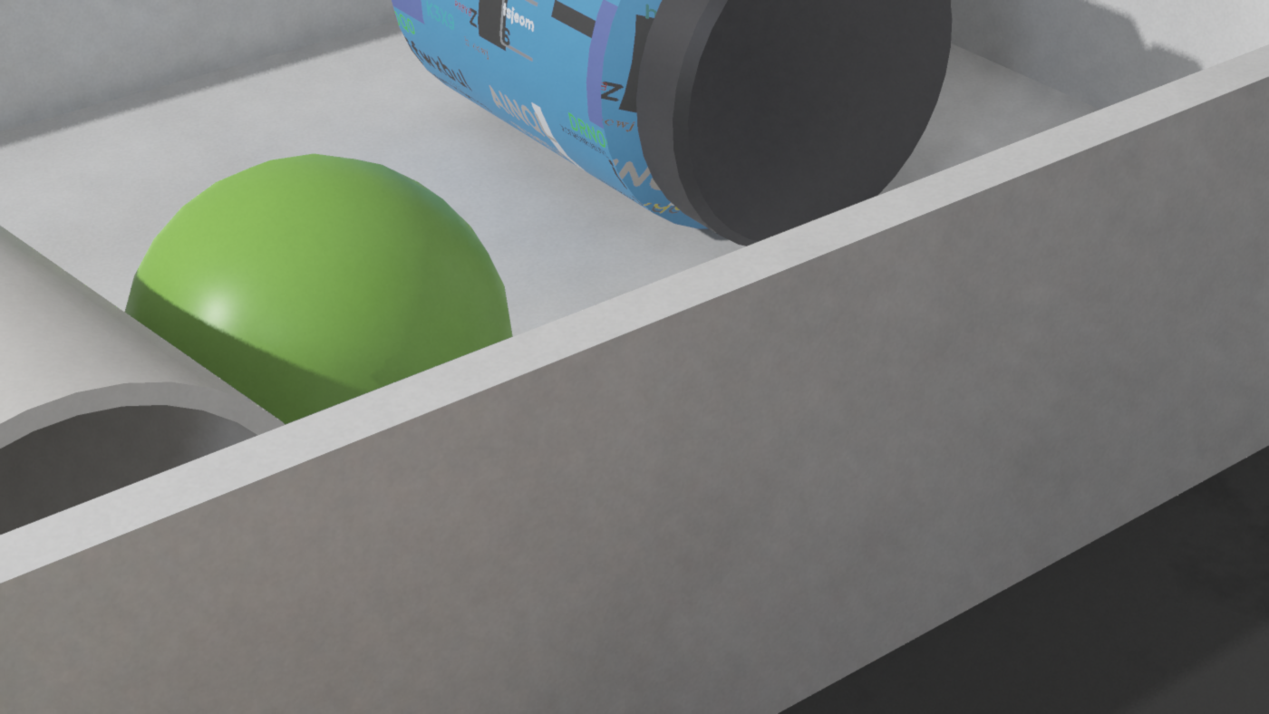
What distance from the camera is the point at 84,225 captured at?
1.345 ft

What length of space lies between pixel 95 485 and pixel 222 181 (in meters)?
0.049

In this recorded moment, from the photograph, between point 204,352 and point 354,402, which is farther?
point 204,352

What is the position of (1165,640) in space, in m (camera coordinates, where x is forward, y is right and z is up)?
(0.300, 0.081, -0.043)

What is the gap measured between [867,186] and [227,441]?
17.1 cm

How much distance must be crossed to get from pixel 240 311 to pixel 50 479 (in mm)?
46

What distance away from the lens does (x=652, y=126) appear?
0.363 m

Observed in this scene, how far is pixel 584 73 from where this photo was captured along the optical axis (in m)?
0.371

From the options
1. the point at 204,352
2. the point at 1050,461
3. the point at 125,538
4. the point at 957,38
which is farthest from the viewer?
the point at 957,38

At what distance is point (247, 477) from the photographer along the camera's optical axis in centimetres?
21.0

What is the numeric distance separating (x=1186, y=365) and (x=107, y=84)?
26.4 centimetres

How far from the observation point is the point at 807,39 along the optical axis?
0.366m

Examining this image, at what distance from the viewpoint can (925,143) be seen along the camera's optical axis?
0.438 meters

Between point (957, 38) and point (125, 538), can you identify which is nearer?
point (125, 538)

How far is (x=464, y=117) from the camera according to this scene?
0.452m

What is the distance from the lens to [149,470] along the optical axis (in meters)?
0.287

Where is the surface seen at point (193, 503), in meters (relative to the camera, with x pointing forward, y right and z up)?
(0.206, -0.046, -0.015)

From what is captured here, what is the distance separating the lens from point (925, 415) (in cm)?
27.8

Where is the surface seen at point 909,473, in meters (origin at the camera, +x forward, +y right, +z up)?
(0.281, 0.039, -0.017)

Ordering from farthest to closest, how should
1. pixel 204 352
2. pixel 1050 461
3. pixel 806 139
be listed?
1. pixel 806 139
2. pixel 1050 461
3. pixel 204 352

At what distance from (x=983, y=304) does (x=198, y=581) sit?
0.391ft

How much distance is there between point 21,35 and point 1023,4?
0.753 feet

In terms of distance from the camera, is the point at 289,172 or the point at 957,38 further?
the point at 957,38
